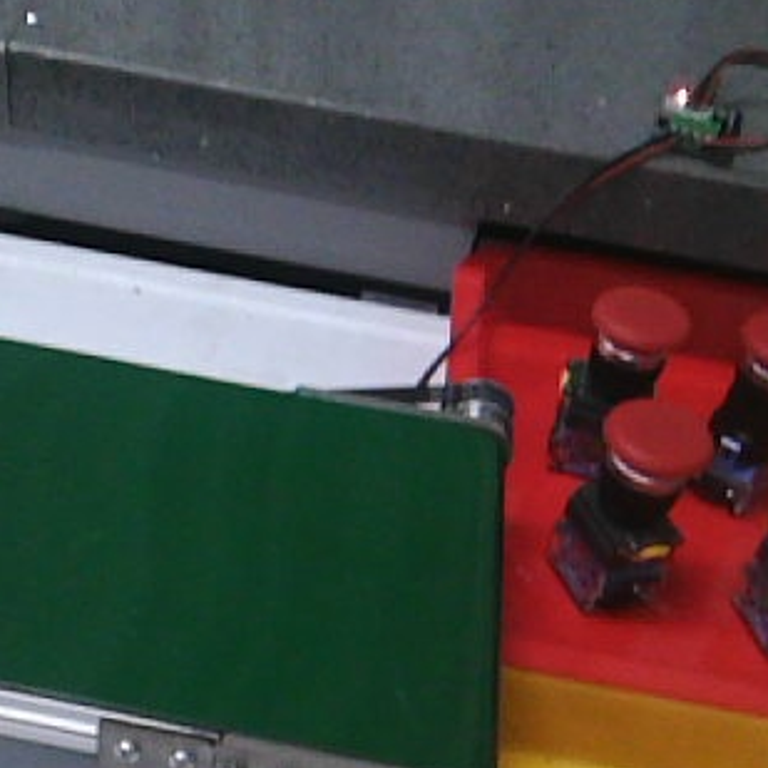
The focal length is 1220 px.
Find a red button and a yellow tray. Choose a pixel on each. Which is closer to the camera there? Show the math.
Red button: pixel (642, 321), depth: about 47.4 cm
Yellow tray: pixel (592, 749), depth: about 42.1 cm
Comparison: 42.1 < 47.4
Answer: yellow tray
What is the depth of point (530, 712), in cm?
41.9
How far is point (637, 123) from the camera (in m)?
0.542
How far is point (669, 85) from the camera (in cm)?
56.9
